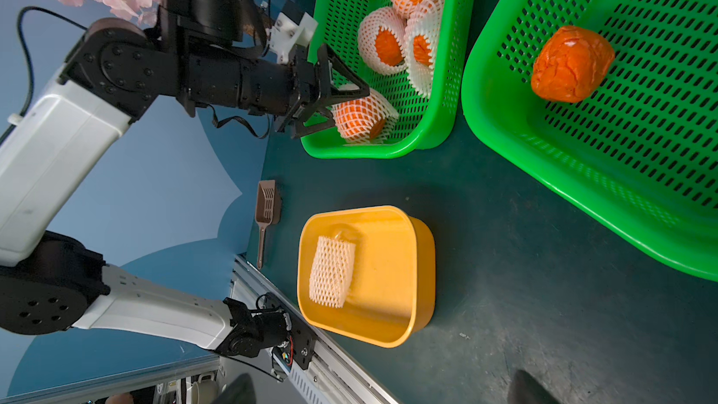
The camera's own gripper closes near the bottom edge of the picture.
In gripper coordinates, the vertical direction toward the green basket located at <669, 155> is up.
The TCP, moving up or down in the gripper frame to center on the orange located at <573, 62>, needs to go 9.4 centimetres up.
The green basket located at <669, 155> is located 31.0 centimetres from the end effector's fingertips.
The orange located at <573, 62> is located 29.1 centimetres from the end effector's fingertips.
